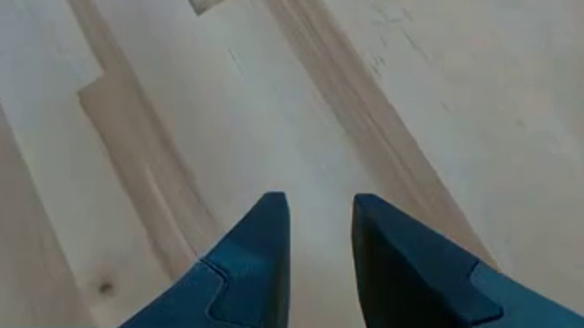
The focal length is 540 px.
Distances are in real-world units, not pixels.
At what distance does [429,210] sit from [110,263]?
0.115 metres

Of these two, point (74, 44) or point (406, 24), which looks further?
point (74, 44)

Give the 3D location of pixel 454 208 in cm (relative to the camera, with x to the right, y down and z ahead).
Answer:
(5.4, 1.5, 18.4)

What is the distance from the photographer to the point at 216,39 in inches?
8.13

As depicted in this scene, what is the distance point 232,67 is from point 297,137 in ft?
0.121

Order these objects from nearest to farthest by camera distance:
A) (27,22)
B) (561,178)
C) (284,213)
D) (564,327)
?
1. (564,327)
2. (284,213)
3. (561,178)
4. (27,22)

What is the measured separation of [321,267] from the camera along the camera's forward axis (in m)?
0.188

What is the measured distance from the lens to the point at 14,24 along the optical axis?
0.728 feet

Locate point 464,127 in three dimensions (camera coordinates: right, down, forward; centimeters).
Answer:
(5.9, -1.3, 18.7)

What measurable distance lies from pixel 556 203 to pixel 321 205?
77 mm

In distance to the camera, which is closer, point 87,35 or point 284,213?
point 284,213

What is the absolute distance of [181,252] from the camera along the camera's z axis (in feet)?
0.644

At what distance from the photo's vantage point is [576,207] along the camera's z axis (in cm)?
17.8

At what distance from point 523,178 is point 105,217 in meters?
0.147

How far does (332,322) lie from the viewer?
185 millimetres

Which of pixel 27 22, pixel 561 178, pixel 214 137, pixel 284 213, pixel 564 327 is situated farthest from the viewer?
pixel 27 22

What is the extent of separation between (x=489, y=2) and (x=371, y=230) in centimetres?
13.4

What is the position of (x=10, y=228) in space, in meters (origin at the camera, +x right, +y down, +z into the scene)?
(-0.108, 0.025, 0.208)

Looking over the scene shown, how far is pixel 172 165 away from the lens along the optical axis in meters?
0.202

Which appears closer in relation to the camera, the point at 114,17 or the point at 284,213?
the point at 284,213

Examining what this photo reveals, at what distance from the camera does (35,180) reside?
210 millimetres

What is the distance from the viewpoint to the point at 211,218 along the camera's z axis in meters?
0.196

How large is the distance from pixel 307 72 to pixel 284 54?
12 millimetres
